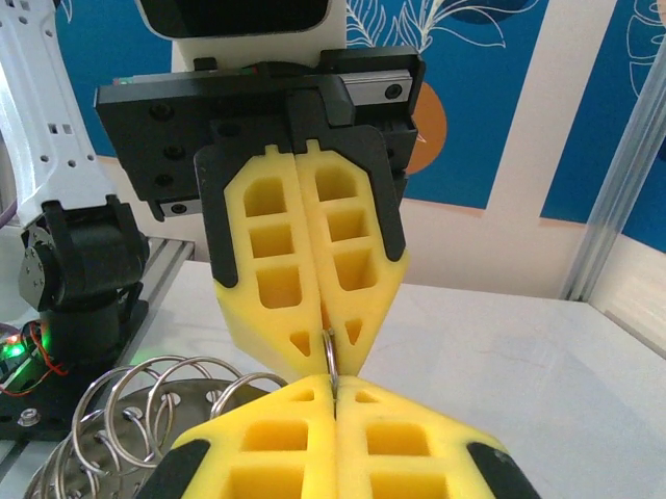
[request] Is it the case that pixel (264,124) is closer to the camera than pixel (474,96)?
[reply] Yes
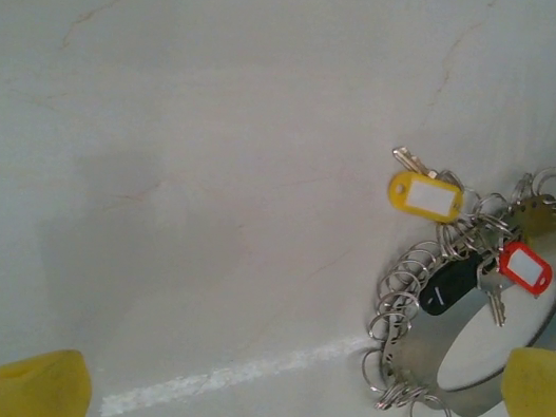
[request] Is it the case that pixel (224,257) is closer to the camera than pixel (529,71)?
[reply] Yes
